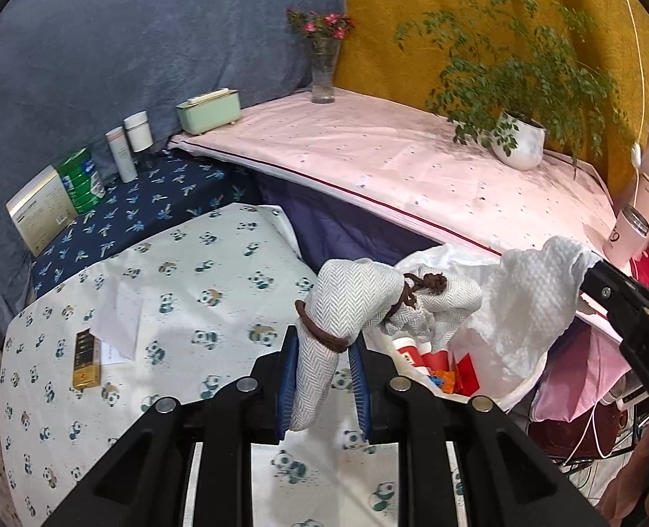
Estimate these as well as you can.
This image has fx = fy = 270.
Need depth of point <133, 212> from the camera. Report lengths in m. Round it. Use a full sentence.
The z-distance from the camera to point <133, 212> is 0.58 meters.

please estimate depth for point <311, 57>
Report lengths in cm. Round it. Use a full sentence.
From the viewpoint of this photo, point <311, 57> is 85 centimeters away.

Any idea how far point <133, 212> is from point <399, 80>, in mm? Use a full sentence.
The actual distance between point <133, 212> and point <399, 80> is close to 1021 millimeters.

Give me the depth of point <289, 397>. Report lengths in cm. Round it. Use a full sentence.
In camera coordinates, point <289, 397> has a depth of 8 centimeters.

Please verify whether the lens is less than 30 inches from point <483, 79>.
Yes.

